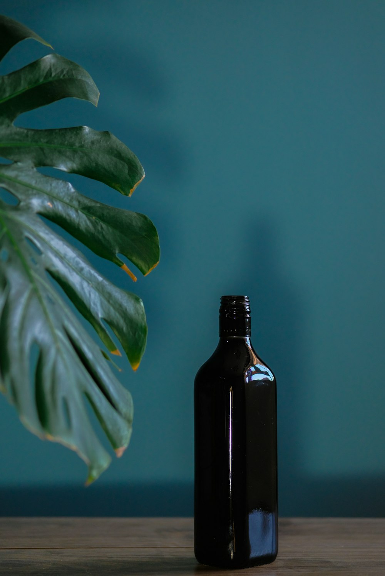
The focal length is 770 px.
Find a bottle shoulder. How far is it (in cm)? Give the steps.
Position in the image: (235, 364)
Endpoints: (202, 364), (268, 366)
Size in pixels = √((268 − 202)² + (366 − 364)²) = 66 px
Physical size ≈ 6.6 cm
Depth = focal length × physical size ÷ size in pixels = 770 × 6.6 ÷ 66 = 77.0 cm
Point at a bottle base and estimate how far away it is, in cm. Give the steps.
Position in the image: (235, 561)
Endpoints: (198, 561), (273, 560)
Size in pixels = √((273 − 198)² + (561 − 560)²) = 75 px
Physical size ≈ 7.5 cm
Depth = focal length × physical size ÷ size in pixels = 770 × 7.5 ÷ 75 = 77.0 cm
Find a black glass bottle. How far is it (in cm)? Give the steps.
Position in the image: (236, 448)
Endpoints: (233, 296), (236, 565)
Size in pixels = √((236 − 233)² + (565 − 296)²) = 269 px
Physical size ≈ 26.8 cm
Depth = focal length × physical size ÷ size in pixels = 770 × 26.8 ÷ 269 = 76.7 cm
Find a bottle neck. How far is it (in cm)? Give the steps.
Position in the image: (235, 317)
Endpoints: (234, 296), (235, 337)
Size in pixels = √((235 − 234)² + (337 − 296)²) = 41 px
Physical size ≈ 4.2 cm
Depth = focal length × physical size ÷ size in pixels = 770 × 4.2 ÷ 41 = 78.9 cm
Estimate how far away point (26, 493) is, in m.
1.003
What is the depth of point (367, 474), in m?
1.013
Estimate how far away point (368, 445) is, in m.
1.018
